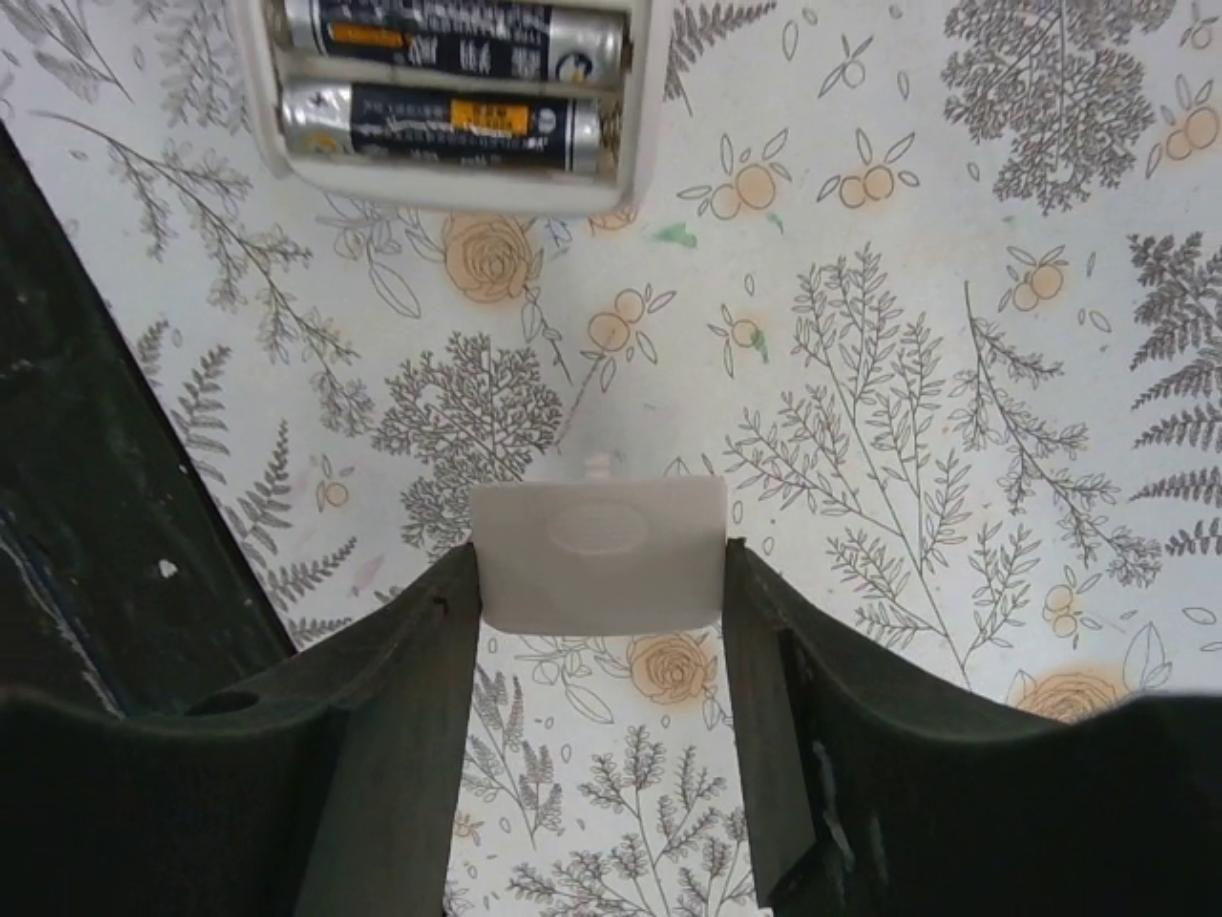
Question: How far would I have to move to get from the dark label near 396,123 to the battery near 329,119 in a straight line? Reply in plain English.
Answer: My estimate is 0.9 cm.

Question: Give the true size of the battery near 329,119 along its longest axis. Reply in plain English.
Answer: Roughly 4.2 cm.

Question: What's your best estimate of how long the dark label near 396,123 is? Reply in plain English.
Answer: About 2.8 cm, I think.

